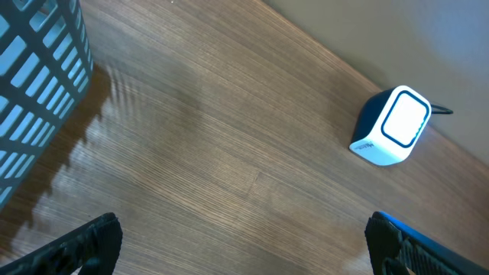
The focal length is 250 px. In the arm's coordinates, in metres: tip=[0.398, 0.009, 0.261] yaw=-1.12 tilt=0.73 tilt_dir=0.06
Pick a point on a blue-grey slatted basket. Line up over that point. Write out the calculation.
Blue-grey slatted basket: at (46, 62)
Going straight down, the gripper lands at: (182, 200)
Offset right in the picture: about -0.129 m
Offset up in the picture: about 0.116 m
Picture right, in the arm's axes = (cos(yaw), sin(yaw)) = (cos(-1.12), sin(-1.12)) = (0.436, -0.900)
Picture up, in the arm's axes = (-sin(yaw), cos(yaw)) = (0.900, 0.436)
Move = offset right * picture right + offset up * picture up = -0.129 * (0.436, -0.900) + 0.116 * (0.900, 0.436) = (0.048, 0.167) m
Target = tip + move = (0.398, 0.009) + (0.048, 0.167) = (0.446, 0.176) m
Length of the move = sqrt(0.048^2 + 0.167^2) = 0.174 m
Lined up before the move (within 0.02 m)? 0.174 >= 0.02, so no
